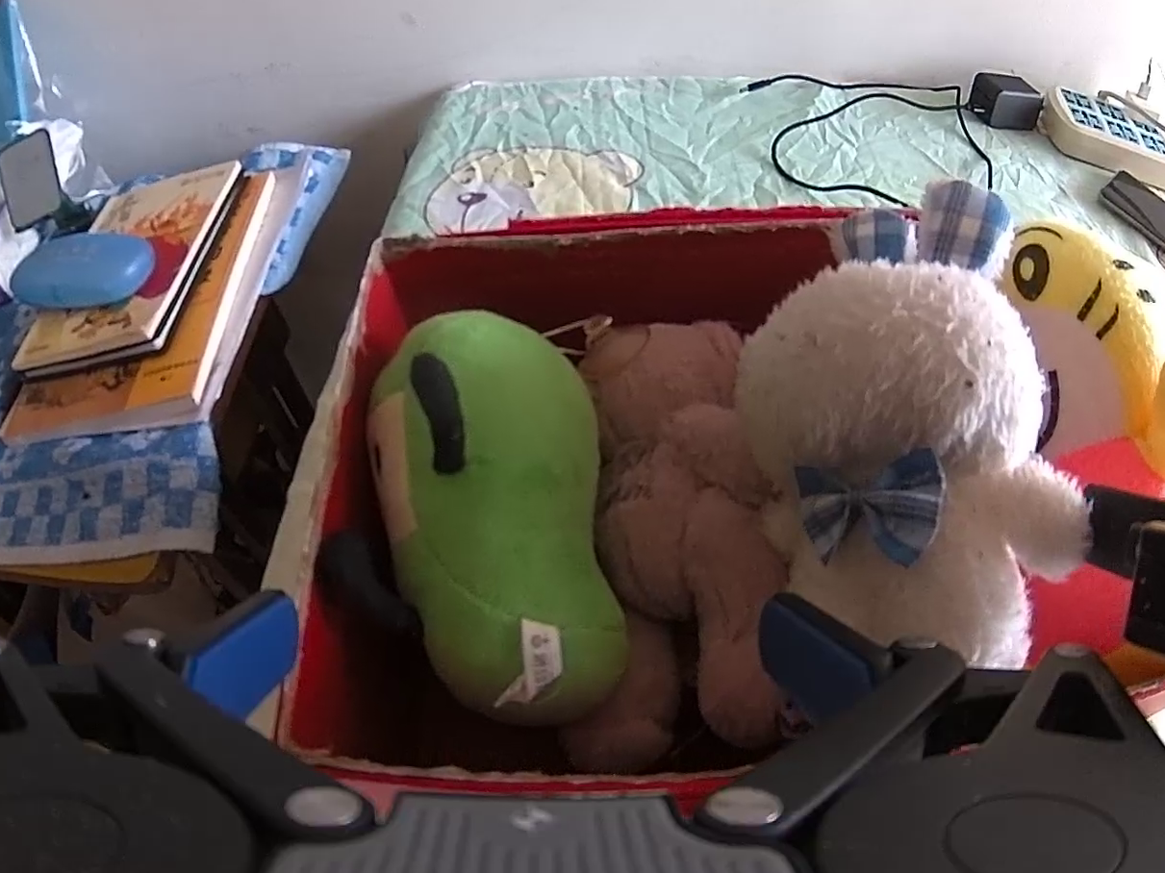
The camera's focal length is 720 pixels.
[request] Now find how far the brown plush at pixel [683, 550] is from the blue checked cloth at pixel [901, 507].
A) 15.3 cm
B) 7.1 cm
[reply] B
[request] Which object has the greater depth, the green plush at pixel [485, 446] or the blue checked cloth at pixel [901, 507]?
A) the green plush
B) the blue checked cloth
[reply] A
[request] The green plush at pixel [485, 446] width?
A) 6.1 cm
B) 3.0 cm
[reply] A
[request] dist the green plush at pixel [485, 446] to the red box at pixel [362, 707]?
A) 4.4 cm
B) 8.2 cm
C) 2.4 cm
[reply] B
